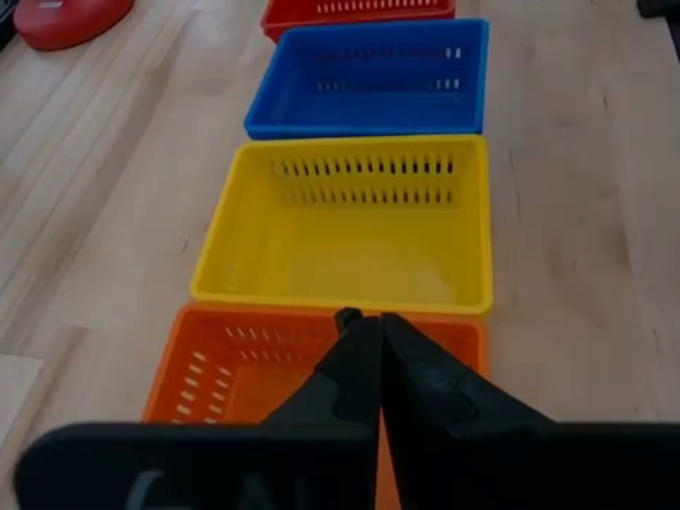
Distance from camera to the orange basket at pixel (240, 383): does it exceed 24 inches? nope
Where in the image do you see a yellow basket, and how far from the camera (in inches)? (353, 225), 13.0 inches
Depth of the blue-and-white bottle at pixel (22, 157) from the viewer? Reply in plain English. No blue-and-white bottle in view, so I can't say.
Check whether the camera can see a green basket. nope
